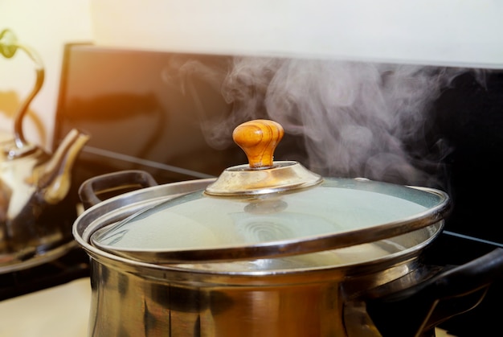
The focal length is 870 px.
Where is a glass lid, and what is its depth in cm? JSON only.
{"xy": [269, 211], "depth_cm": 56.3}
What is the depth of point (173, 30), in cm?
94.9
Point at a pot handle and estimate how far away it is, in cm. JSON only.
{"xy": [113, 185], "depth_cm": 70.9}
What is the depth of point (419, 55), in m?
0.699
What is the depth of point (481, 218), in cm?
64.8
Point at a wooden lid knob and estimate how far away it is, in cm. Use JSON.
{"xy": [259, 141], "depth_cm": 58.9}
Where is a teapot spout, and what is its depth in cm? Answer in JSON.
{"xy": [59, 168], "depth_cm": 85.1}
